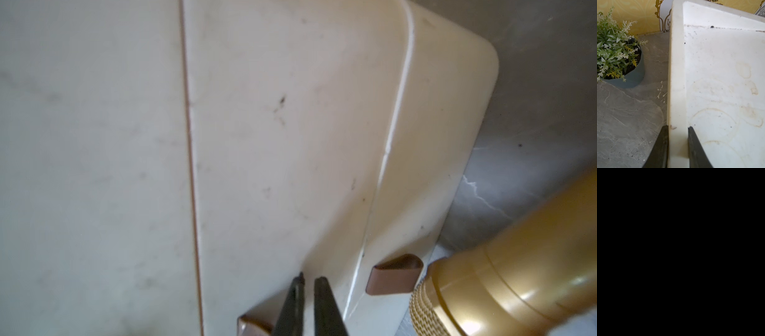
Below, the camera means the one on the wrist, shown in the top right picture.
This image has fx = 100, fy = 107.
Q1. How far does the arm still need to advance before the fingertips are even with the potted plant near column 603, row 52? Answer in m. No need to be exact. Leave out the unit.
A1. 0.12

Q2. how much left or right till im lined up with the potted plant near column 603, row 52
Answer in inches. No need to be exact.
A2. left 5

